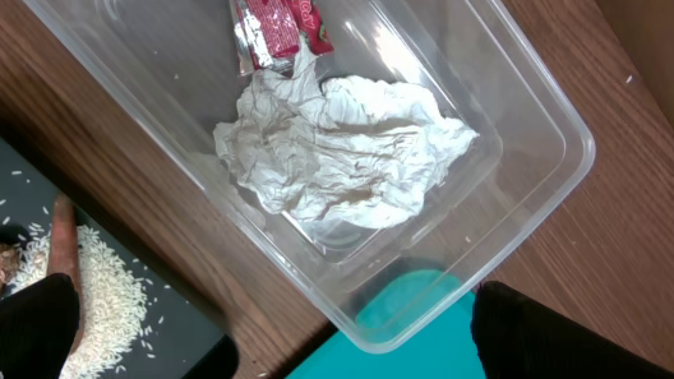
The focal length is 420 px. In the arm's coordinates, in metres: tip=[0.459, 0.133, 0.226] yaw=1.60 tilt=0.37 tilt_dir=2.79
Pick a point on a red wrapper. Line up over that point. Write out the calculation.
Red wrapper: at (273, 10)
Spot straight below the gripper: (235, 169)
Offset right in the picture: about 0.024 m
Offset up in the picture: about 0.105 m
Picture right, in the arm's axes = (cos(yaw), sin(yaw)) = (cos(1.60), sin(1.60)) = (-0.029, 1.000)
Picture up, in the arm's axes = (-sin(yaw), cos(yaw)) = (-1.000, -0.029)
Move = offset right * picture right + offset up * picture up = 0.024 * (-0.029, 1.000) + 0.105 * (-1.000, -0.029) = (-0.106, 0.021) m
Goal = tip + move = (0.459, 0.133) + (-0.106, 0.021) = (0.353, 0.154) m
Distance to move = sqrt((-0.106)^2 + 0.021^2) = 0.108 m
Lined up before the move (within 0.02 m)? 0.108 >= 0.02, so no
